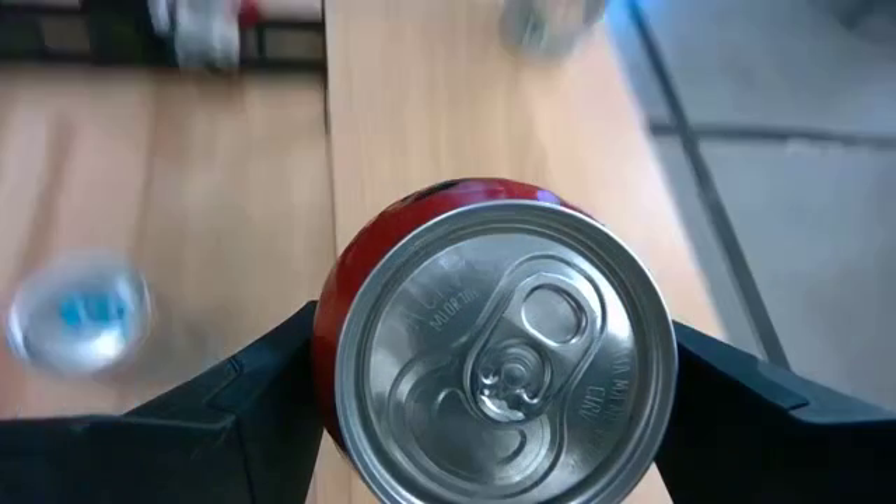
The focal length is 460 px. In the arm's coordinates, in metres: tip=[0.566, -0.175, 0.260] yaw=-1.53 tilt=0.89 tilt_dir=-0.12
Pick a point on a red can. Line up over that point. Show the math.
Red can: pixel (497, 352)
Where the gripper would land: (489, 324)
Error right in the picture ≈ -0.008 m
Error up in the picture ≈ -0.016 m
Picture right, in the arm's axes = (cos(yaw), sin(yaw)) = (cos(-1.53), sin(-1.53)) = (0.041, -0.999)
Picture up, in the arm's axes = (-sin(yaw), cos(yaw)) = (0.999, 0.041)
Move = error right × picture right + error up × picture up = -0.008 × (0.041, -0.999) + (-0.016) × (0.999, 0.041) = (-0.016, 0.007) m
New position = tip + move = (0.566, -0.175) + (-0.016, 0.007) = (0.550, -0.168) m
Distance to move = √((-0.016)² + 0.007²) = 0.017 m
Lined up before moving (within 0.02 m)? 0.017 < 0.02, so yes
